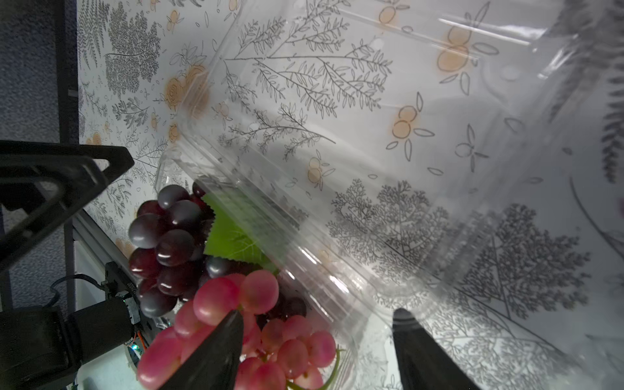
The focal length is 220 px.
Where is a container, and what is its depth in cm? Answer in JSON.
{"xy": [367, 119], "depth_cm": 12.9}
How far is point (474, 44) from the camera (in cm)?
10.1
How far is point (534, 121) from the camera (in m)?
0.093
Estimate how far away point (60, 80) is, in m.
0.402
